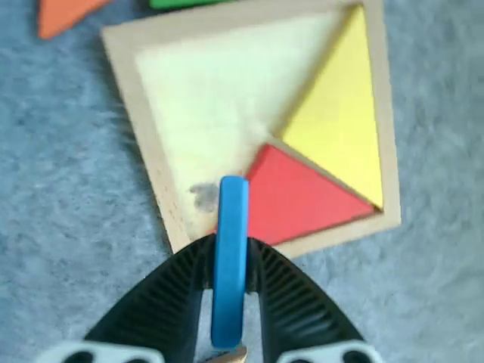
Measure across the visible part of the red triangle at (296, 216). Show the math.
Real size: about 4.1 cm
Endpoints: (281, 242), (321, 174)
Size in the image = sqrt((321 - 281)^2 + (242 - 174)^2) = 79 px
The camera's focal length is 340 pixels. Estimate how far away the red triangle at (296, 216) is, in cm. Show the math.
Depth = focal length * real size / size in the image = 340 * 4.1 / 79 = 17.6 cm
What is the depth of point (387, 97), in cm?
17.2
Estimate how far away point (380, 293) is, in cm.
21.5
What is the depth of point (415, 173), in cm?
19.8
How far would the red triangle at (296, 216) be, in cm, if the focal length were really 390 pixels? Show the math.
Depth = focal length * real size / size in the image = 390 * 4.1 / 79 = 20.2 cm
